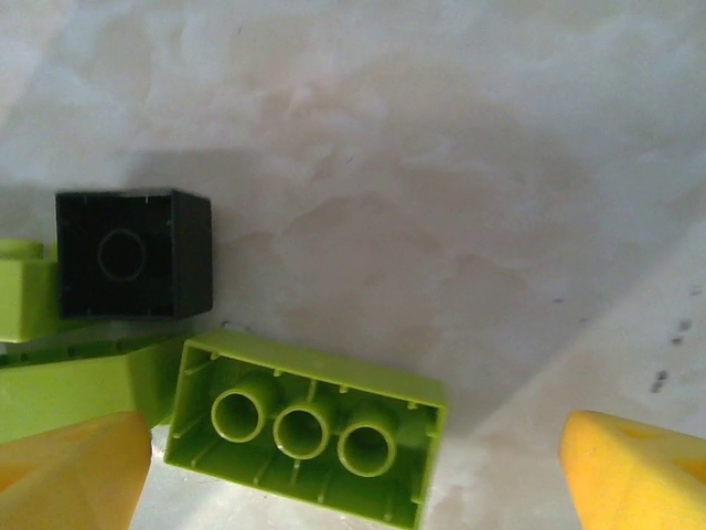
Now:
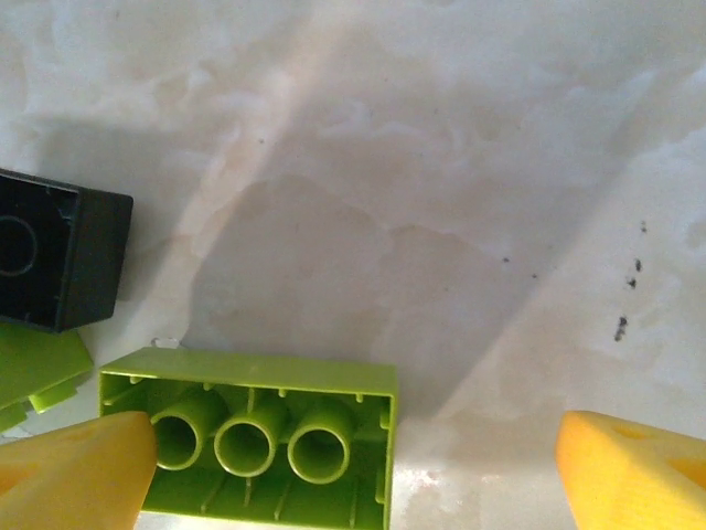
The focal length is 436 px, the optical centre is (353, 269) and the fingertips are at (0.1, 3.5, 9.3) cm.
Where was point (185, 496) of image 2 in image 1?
[239, 467]
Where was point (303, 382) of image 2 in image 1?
[363, 382]
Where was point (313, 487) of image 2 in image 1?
[355, 479]
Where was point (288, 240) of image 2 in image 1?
[360, 251]
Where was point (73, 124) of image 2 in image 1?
[185, 121]
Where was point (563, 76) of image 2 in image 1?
[637, 141]
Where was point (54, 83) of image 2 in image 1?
[175, 82]
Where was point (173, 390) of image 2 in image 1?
[243, 372]
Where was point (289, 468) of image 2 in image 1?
[336, 458]
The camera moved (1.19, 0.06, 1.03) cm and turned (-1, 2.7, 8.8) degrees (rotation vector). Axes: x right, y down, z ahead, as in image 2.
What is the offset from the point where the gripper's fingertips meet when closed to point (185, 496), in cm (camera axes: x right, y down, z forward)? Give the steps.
In image 1: (239, 467)
Lens distortion: small
Without the rotation = (239, 467) rotated by (1, -2.7, -8.8) degrees = (249, 477)
Disparity in x = 249 − 185 = 64 px
Pixels from centre = 249 − 353 = -104 px
Depth = (focal length × move right − pixels from centre × move ahead) / disparity = (436 × 1.19 − (-104) × 1.03) / 64 = (518.84 − (-107.12)) / 64 = 625.96 / 64 = 9.8 cm
Right of the camera = (x − centre x) × depth / focal length = (185 − 353) × 9.8 / 436 = -3.8 cm
Down from the camera = (y − centre y) × depth / focal length = (496 − 269) × 9.8 / 436 = 5.1 cm
Offset = (right, down, depth) − fingertips = (-3.8, 5.1, 9.8) − (0.1, 3.5, 9.3) = (-3.9, 1.6, 0.5) cm
Is that point where the fingertips would close? maybe
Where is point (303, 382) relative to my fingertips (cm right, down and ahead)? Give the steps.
In image 1: (363, 382)
Lens distortion: small
Without the rotation = (363, 382) rotated by (1, -2.7, -8.8) degrees = (359, 373)
Disparity in x = 359 − 303 = 56 px
Pixels from centre = 359 − 353 = 6 px
Depth = (focal length × move right − pixels from centre × move ahead) / disparity = (436 × 1.19 − 6 × 1.03) / 56 = (518.84 − 6.18) / 56 = 512.66 / 56 = 9.2 cm
Right of the camera = (x − centre x) × depth / focal length = (303 − 353) × 9.2 / 436 = -1.1 cm
Down from the camera = (y − centre y) × depth / focal length = (382 − 269) × 9.2 / 436 = 2.4 cm
Offset = (right, down, depth) − fingertips = (-1.1, 2.4, 9.2) − (0.1, 3.5, 9.3) = (-1.2, -1.1, -0.1) cm
Is that point where the fingertips would close? maybe
